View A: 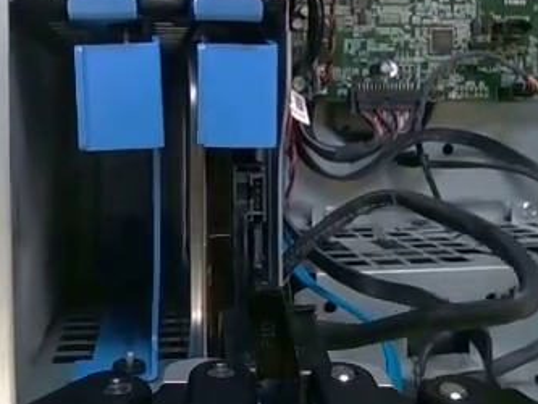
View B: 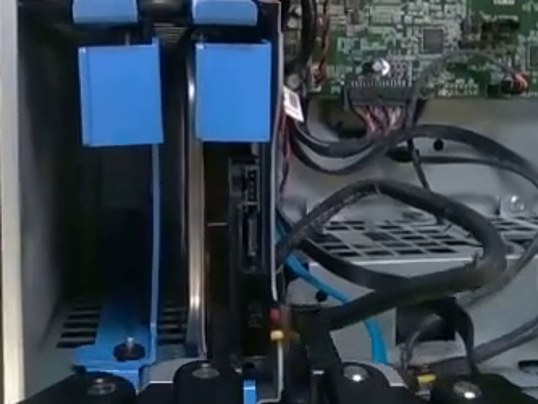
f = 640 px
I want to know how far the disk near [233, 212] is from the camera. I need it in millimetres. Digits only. 178
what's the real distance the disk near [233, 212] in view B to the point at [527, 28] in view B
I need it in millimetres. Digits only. 228
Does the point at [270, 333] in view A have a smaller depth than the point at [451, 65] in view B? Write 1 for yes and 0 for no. 1
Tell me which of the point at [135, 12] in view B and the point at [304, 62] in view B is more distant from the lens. point at [304, 62] in view B
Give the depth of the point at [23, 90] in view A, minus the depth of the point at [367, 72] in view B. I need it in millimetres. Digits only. -161
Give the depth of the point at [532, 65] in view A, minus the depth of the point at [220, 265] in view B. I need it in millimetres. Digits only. 143
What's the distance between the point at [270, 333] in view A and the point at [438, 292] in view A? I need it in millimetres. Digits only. 114
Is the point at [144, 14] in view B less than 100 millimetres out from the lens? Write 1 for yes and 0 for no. 0
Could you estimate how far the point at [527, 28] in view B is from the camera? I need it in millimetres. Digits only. 330
